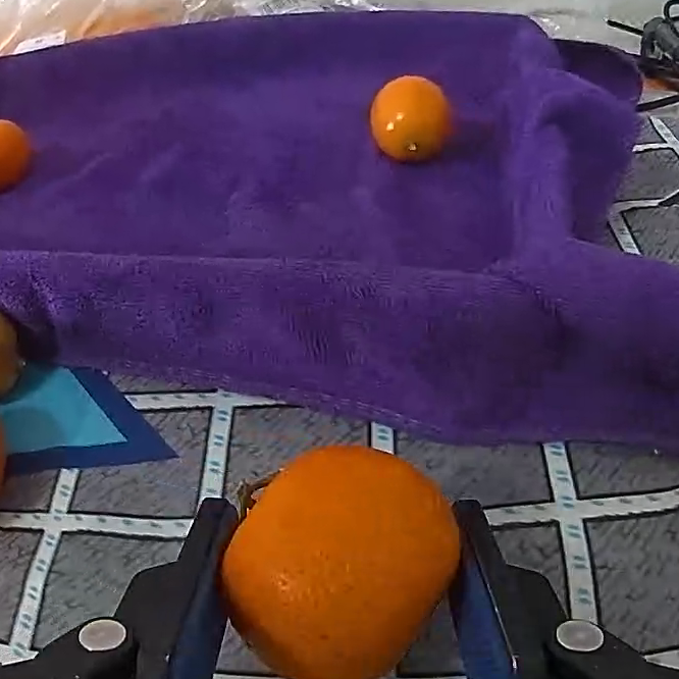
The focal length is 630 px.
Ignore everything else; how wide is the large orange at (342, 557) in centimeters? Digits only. 3.2
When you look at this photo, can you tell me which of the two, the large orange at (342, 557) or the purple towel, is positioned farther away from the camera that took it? purple towel
